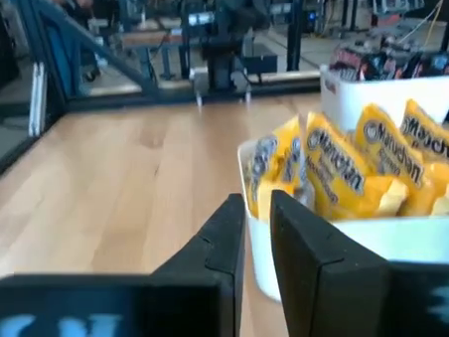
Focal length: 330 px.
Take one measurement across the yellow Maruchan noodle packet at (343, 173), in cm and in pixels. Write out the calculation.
Actual span ≈ 5.5 cm
Edges: (316, 206), (360, 154)
Apparent span = √((360 − 316)² + (206 − 154)²) = 68 px
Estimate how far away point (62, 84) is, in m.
0.687
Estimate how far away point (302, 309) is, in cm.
7.5
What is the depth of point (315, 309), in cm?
6.8
